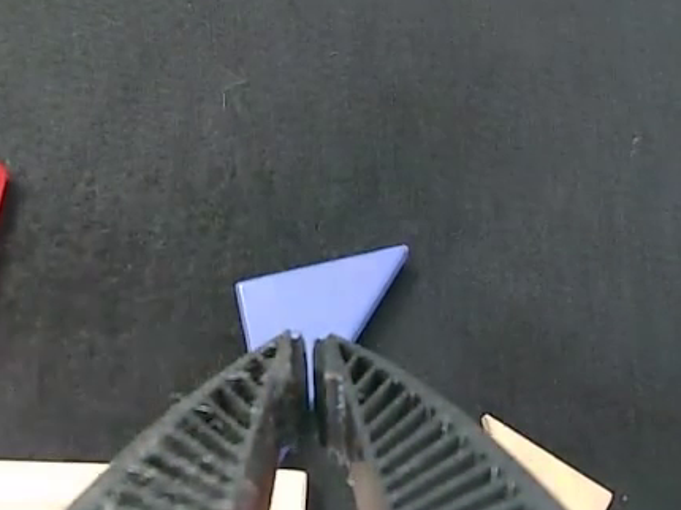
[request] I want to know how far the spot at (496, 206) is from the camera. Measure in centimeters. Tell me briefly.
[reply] Close to 20.7 centimetres.
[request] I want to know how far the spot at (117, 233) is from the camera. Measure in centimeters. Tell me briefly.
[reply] Close to 20.5 centimetres.
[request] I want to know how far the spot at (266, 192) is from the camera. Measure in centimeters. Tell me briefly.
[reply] Close to 21.0 centimetres.
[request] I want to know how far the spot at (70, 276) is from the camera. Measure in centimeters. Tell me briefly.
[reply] Close to 20.0 centimetres.
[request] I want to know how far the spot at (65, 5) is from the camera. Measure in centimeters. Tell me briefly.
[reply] Close to 23.9 centimetres.
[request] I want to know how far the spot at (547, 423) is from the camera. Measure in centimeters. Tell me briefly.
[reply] Close to 18.1 centimetres.
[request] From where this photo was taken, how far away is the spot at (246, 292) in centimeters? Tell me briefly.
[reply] Around 19.3 centimetres.
